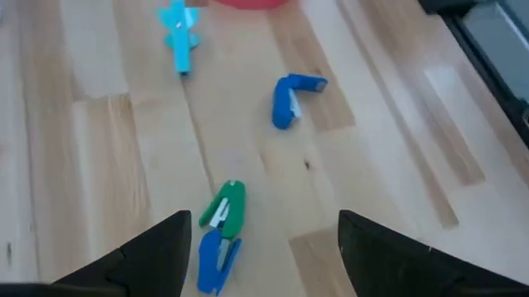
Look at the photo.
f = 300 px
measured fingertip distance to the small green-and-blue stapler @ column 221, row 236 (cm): 9.1
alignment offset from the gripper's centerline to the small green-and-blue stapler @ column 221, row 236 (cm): 2.2 to the left; 5.1 down
